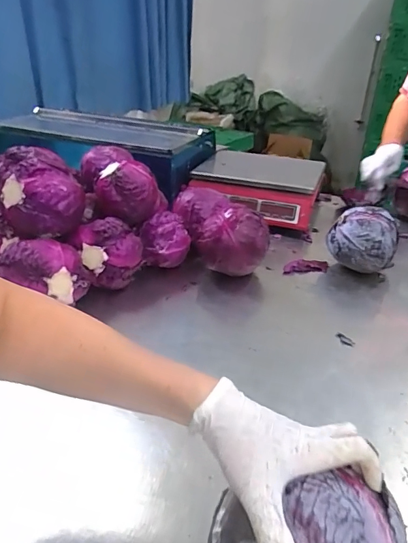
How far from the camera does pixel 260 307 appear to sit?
69.6 cm

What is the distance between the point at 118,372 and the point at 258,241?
425 millimetres

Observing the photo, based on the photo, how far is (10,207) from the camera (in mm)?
616

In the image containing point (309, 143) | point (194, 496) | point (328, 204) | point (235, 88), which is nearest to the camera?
point (194, 496)

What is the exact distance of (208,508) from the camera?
1.338 ft

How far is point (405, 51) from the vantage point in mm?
1482

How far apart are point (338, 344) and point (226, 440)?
1.213 feet

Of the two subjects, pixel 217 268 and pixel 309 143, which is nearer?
pixel 217 268

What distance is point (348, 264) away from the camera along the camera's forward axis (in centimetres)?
77.3

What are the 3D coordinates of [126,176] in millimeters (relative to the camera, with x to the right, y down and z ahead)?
(-119, -148, 681)

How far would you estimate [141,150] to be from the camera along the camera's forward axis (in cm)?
88.3

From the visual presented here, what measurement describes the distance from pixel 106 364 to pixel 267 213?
0.637m

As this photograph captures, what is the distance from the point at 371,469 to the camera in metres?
0.306

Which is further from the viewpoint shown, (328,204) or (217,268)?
(328,204)

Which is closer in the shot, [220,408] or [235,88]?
[220,408]

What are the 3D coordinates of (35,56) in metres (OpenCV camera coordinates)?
(-0.467, -0.603, 1.246)

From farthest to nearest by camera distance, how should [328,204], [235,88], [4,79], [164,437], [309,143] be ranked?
[309,143], [235,88], [4,79], [328,204], [164,437]

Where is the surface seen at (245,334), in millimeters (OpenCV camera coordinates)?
(66, 97, 645)

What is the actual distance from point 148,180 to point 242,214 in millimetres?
163

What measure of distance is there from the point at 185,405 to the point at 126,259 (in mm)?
402

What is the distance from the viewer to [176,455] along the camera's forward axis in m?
0.456

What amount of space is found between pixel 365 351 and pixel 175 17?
58.20 inches

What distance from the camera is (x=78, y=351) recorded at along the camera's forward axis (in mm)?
325
